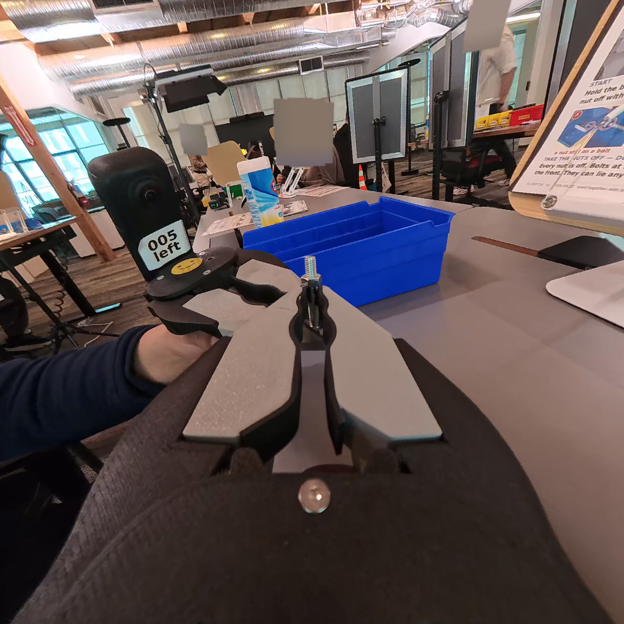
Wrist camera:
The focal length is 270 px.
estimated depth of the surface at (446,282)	40.3 centimeters
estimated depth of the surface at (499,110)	286.7 centimeters
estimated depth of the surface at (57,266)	229.2 centimeters
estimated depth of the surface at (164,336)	26.7 centimeters
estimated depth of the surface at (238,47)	485.8 centimeters
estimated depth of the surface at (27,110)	404.8 centimeters
